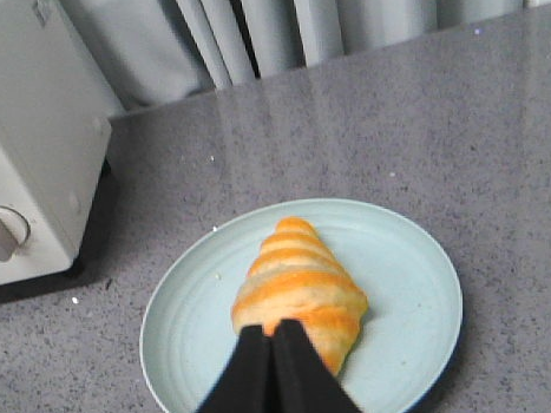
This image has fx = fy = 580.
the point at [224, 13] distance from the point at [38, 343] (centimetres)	38.6
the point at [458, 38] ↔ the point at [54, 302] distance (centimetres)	49.5
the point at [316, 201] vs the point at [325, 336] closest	point at [325, 336]
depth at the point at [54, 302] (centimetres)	44.9
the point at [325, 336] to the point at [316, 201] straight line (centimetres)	13.1
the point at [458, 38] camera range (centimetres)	64.3
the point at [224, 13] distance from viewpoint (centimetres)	62.3
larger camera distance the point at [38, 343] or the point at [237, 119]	point at [237, 119]
